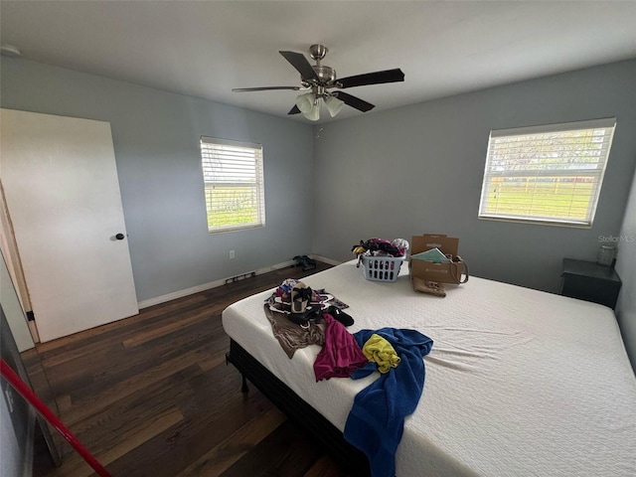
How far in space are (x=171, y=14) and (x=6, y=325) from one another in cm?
198

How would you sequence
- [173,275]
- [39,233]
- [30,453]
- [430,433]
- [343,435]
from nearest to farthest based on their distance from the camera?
[430,433] < [343,435] < [30,453] < [39,233] < [173,275]

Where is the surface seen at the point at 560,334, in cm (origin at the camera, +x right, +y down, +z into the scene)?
(133, 53, 136)

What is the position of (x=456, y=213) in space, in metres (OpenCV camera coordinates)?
(1.65, -0.30, 2.96)

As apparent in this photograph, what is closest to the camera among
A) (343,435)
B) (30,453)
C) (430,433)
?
(430,433)

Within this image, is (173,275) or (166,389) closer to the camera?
(166,389)

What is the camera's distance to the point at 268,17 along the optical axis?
1.50 m

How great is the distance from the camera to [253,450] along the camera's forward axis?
1356mm

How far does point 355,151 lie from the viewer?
3.78 metres

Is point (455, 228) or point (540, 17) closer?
point (540, 17)

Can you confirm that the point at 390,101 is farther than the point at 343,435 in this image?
Yes

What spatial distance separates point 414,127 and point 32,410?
4.18 m

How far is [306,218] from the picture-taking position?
4531mm

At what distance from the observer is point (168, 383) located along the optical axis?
1811 mm

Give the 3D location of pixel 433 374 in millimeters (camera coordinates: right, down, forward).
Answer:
(506, 593, 1082)

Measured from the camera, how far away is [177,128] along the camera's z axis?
285 cm

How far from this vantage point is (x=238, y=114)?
10.8 ft

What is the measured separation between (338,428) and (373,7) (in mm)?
2165

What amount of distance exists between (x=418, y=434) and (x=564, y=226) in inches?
104

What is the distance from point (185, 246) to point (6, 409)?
6.95ft

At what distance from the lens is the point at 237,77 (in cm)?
232

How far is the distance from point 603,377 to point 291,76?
9.34ft

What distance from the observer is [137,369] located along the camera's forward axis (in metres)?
1.95
